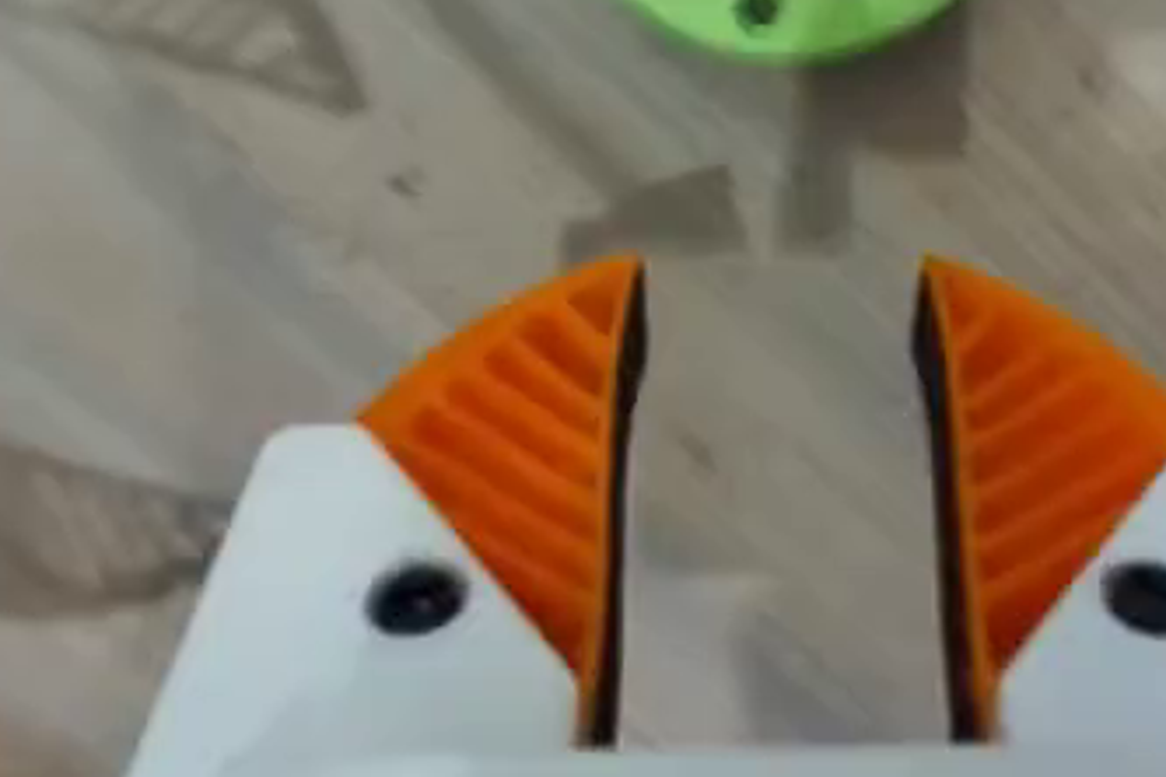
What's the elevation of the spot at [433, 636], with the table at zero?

16.4 cm.

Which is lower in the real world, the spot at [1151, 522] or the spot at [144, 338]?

The spot at [144, 338].

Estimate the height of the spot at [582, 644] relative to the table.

16.2 cm.

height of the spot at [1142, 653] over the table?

16.9 cm.

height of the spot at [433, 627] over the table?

16.2 cm.

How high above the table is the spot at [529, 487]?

14.3 cm.

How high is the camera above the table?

26.2 cm.

